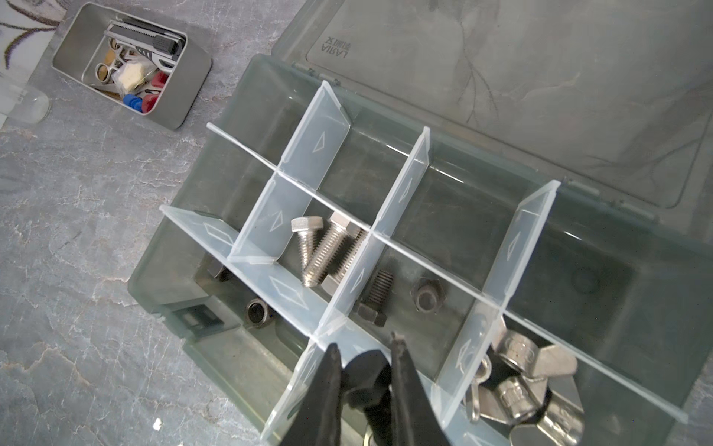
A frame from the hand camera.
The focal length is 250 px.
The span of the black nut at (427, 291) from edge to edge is 21mm.
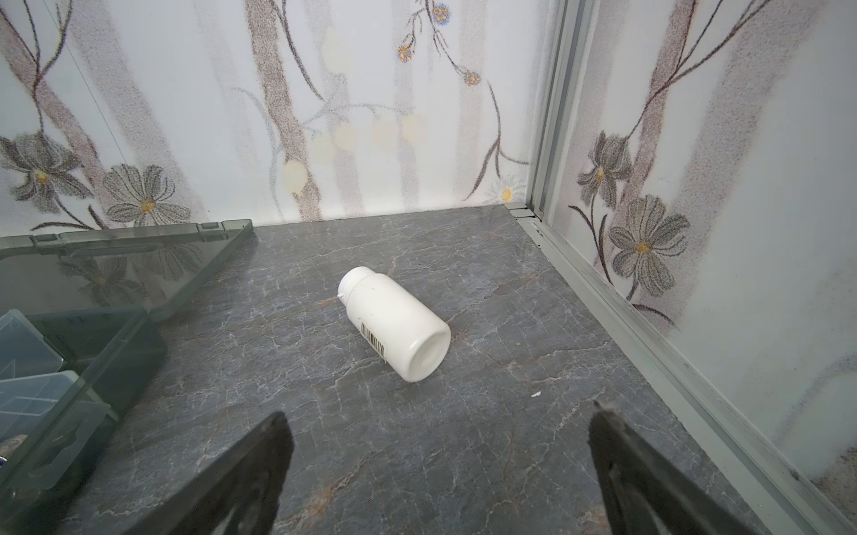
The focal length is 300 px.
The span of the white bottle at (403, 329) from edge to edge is 49mm.
